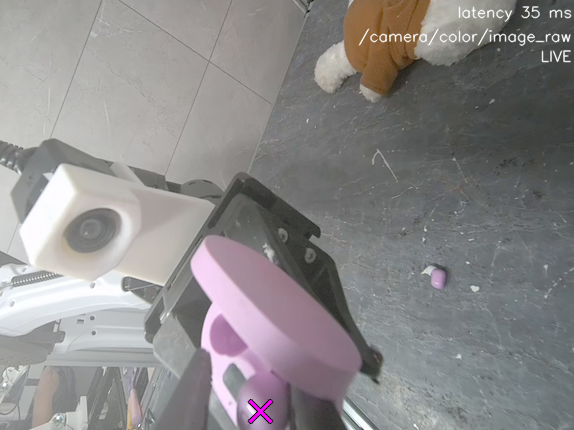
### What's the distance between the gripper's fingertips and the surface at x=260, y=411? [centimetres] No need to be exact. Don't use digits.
Two centimetres.

